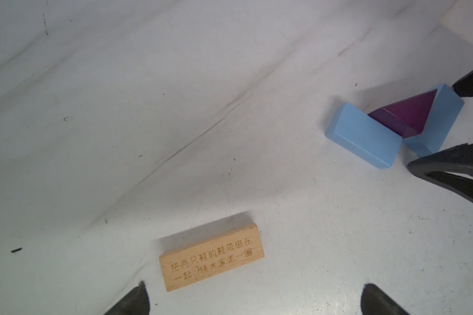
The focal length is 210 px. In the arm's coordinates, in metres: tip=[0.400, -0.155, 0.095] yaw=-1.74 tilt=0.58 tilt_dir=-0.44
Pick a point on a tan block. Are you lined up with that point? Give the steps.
Tan block: pixel (212, 258)
Going straight down, the gripper lands at: (231, 252)
Offset right in the picture ≈ -0.014 m
Offset up in the picture ≈ -0.003 m
Picture right, in the arm's axes = (cos(yaw), sin(yaw)) = (cos(-1.74), sin(-1.74)) = (-0.168, -0.986)
Picture up, in the arm's axes = (-sin(yaw), cos(yaw)) = (0.986, -0.168)
Move = offset right · picture right + offset up · picture up = -0.014 · (-0.168, -0.986) + (-0.003) · (0.986, -0.168) = (-0.001, 0.014) m
Goal = tip + move = (0.400, -0.155) + (-0.001, 0.014) = (0.399, -0.141) m
Length of the move = √((-0.001)² + 0.014²) = 0.014 m
Lined up (within 0.02 m)? 0.014 < 0.02, so yes
